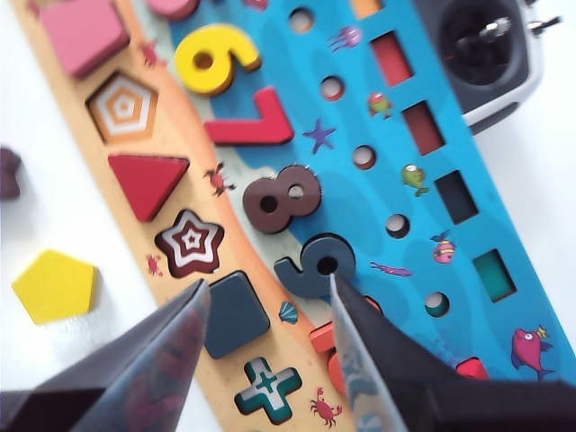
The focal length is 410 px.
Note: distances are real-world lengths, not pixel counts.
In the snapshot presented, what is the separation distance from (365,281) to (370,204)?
42 millimetres

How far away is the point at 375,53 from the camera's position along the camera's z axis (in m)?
0.222

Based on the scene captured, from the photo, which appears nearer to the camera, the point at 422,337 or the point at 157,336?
the point at 157,336

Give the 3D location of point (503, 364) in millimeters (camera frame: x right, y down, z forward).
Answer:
(116, 83, 226)

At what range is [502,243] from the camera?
0.224 meters

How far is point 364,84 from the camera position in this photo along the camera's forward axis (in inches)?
8.65

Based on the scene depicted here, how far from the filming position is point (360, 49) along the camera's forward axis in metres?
0.219

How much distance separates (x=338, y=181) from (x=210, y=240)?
0.078 metres

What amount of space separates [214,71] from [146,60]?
0.127ft

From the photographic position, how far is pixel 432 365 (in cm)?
7.1

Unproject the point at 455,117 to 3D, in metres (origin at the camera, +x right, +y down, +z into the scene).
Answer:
(0.087, -0.052, 0.221)

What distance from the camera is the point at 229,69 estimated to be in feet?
0.691

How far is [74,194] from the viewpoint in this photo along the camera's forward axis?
223 millimetres

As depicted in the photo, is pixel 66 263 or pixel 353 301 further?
pixel 66 263

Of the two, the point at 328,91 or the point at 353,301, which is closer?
the point at 353,301

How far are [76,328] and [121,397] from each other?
0.179 m

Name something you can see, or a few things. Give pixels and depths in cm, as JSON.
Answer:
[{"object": "round black knob", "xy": [482, 46], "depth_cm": 24.6}, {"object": "dark cube", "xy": [237, 313], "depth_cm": 21.5}]

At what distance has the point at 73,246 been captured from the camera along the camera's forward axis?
221 mm
